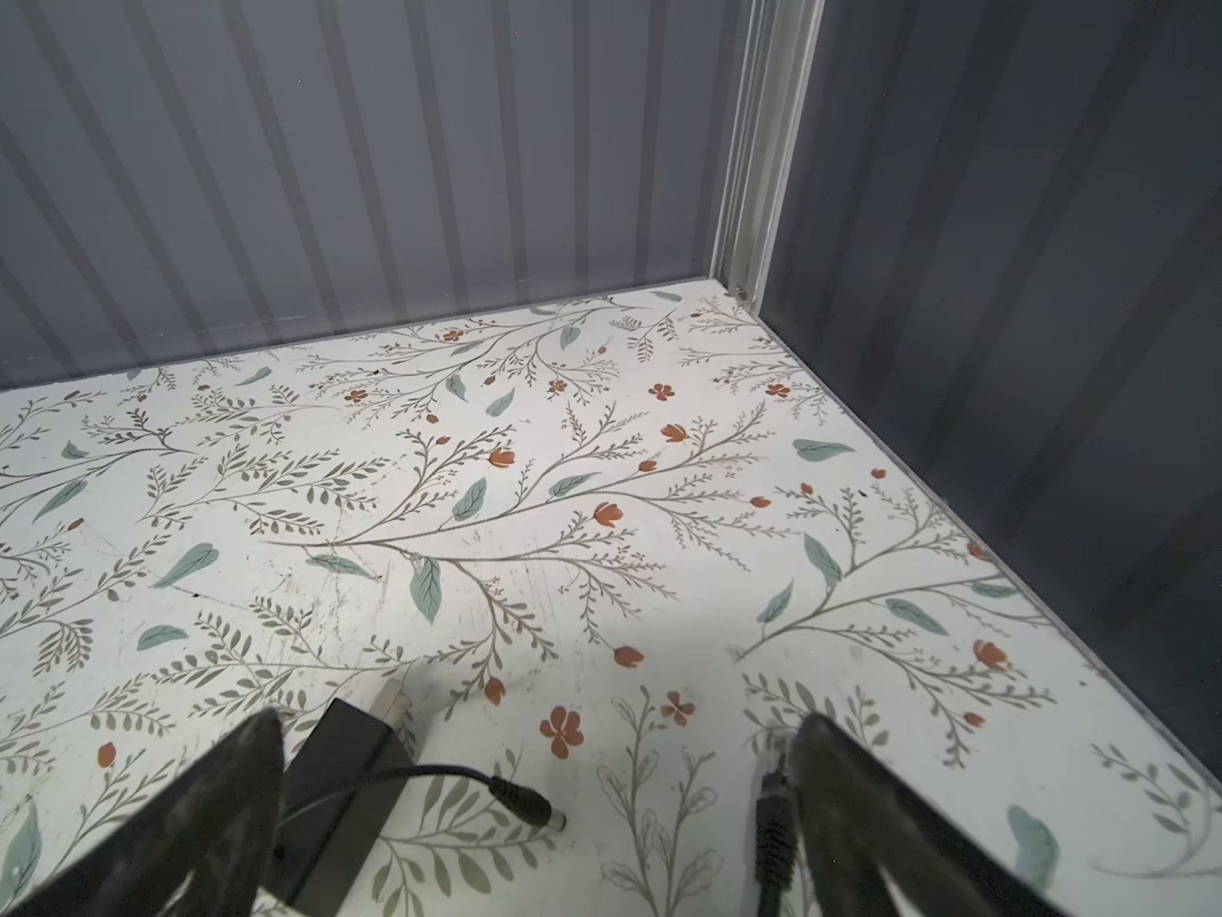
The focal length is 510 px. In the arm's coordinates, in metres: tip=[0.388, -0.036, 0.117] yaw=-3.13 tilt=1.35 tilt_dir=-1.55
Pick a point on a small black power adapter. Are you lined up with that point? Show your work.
Small black power adapter: pixel (323, 842)
Spot straight below the gripper: (551, 900)
Gap right in the picture ≈ -0.065 m
Gap up in the picture ≈ 0.008 m
Picture right, in the arm's axes = (cos(yaw), sin(yaw)) = (cos(-3.13), sin(-3.13)) = (-1.000, -0.012)
Picture up, in the arm's axes = (-sin(yaw), cos(yaw)) = (0.012, -1.000)
Move = gap right × picture right + gap up × picture up = -0.065 × (-1.000, -0.012) + 0.008 × (0.012, -1.000) = (0.065, -0.007) m
Target = tip + move = (0.388, -0.036) + (0.065, -0.007) = (0.453, -0.043) m
Distance to move = √(0.065² + (-0.007)²) = 0.065 m
Lined up (within 0.02 m)? 0.065 ≥ 0.02, so no
